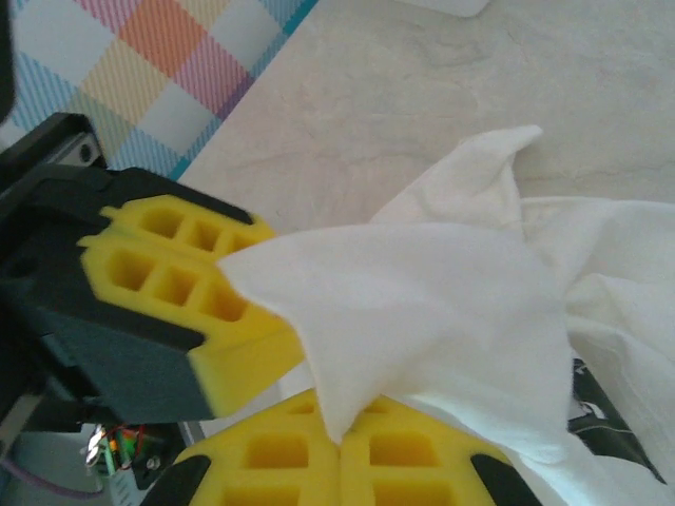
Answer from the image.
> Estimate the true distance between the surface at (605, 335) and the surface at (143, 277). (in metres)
Just about 0.23 metres.
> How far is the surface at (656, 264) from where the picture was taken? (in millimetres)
238 millimetres from the camera.
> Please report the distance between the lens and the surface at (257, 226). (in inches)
5 inches or so.
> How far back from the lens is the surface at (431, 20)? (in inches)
The surface at (431, 20) sits about 18 inches away.
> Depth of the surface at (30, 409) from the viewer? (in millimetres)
It's 118 millimetres away.
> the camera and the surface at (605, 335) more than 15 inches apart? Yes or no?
No
